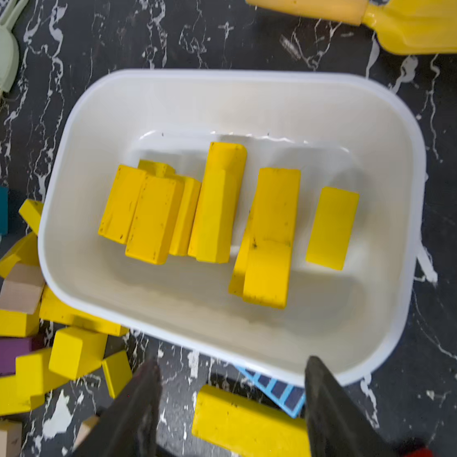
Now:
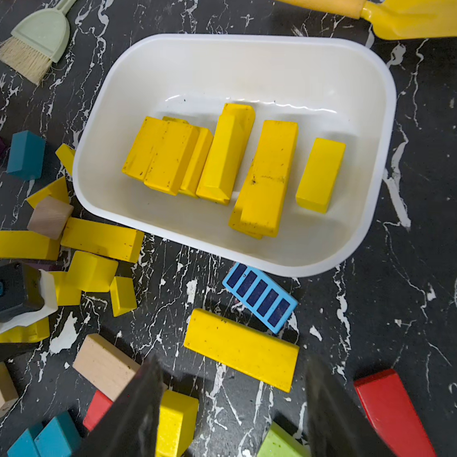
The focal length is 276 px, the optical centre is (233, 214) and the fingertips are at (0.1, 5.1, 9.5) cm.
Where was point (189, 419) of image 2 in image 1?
out of view
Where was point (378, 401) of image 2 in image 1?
out of view
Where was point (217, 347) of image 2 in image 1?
[229, 435]
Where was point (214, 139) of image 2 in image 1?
[202, 191]
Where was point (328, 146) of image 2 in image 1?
[339, 197]
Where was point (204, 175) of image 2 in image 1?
[194, 236]
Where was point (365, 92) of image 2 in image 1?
[381, 133]
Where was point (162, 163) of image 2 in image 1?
[144, 230]
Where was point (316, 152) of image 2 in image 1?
[325, 204]
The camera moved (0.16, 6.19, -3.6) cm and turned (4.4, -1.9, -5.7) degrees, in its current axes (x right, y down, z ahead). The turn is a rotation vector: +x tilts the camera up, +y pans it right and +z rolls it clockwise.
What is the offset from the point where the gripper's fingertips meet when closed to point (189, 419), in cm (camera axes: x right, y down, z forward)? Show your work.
In image 1: out of view, so can't triangulate
Depth by eye: about 21.3 cm
Right of the camera: about -3.4 cm
Down from the camera: about 14.8 cm
From the fingertips = (right, down, depth) - fingertips = (-3.4, 14.8, 21.3) - (0.1, 5.1, 9.5) = (-3.5, 9.7, 11.8) cm
Between the fingers? no
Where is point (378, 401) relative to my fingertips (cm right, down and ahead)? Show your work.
In image 1: out of view, so can't triangulate
Depth by eye: about 18.3 cm
Right of the camera: about 9.7 cm
Down from the camera: about 11.6 cm
From the fingertips = (right, down, depth) - fingertips = (9.7, 11.6, 18.3) - (0.1, 5.1, 9.5) = (9.6, 6.5, 8.8) cm
Between the fingers? no
